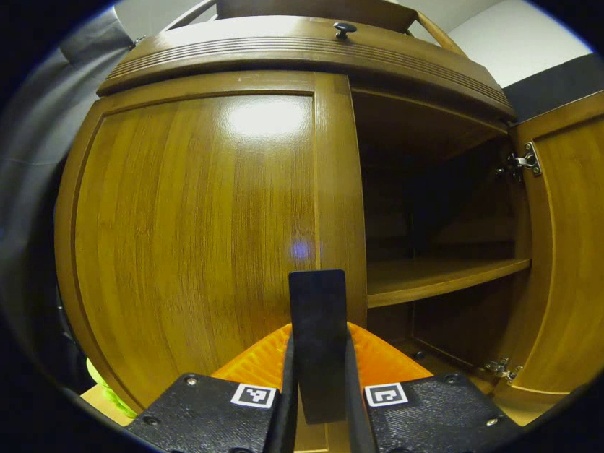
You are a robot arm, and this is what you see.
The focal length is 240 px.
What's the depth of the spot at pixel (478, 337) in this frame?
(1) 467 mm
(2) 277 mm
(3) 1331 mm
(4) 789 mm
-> (2) 277 mm
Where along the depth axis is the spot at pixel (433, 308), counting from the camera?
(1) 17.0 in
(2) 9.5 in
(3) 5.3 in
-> (1) 17.0 in
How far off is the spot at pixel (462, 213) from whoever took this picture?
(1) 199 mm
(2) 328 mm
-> (2) 328 mm
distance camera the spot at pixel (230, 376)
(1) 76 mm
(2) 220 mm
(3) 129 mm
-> (1) 76 mm
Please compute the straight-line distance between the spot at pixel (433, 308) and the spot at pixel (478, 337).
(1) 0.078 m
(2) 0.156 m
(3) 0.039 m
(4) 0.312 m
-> (2) 0.156 m
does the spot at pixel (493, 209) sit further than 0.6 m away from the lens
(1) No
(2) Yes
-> (1) No
